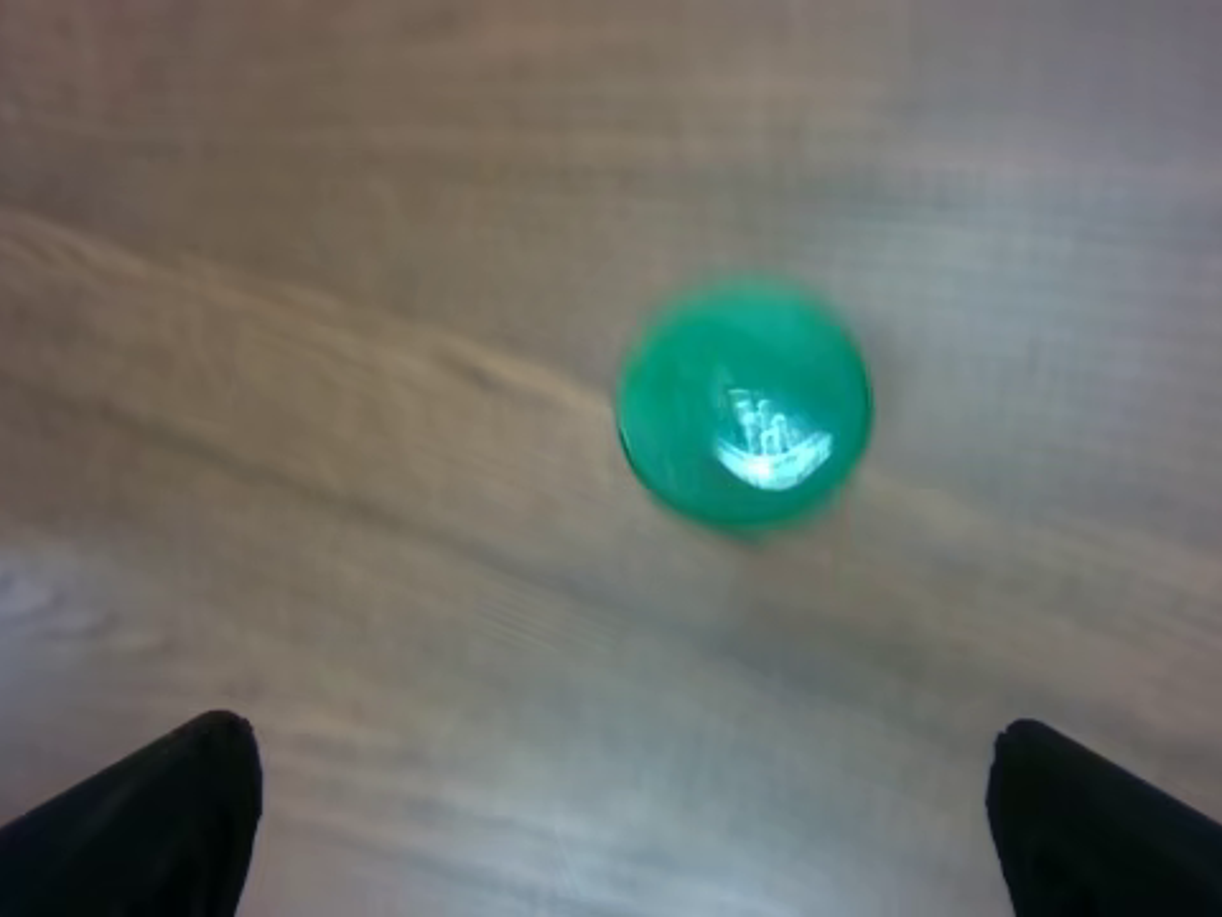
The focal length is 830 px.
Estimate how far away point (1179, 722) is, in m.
0.261
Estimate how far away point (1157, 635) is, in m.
0.262
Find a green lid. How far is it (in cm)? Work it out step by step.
Pixel: (742, 403)
Opposite edges: (623, 435), (868, 374)
Size in pixels = √((868 − 623)² + (435 − 374)²) = 252 px
Physical size ≈ 6.3 cm
Distance = focal length × physical size ÷ size in pixels = 830 × 6.3 ÷ 252 = 20.8 cm
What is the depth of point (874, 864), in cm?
28.7
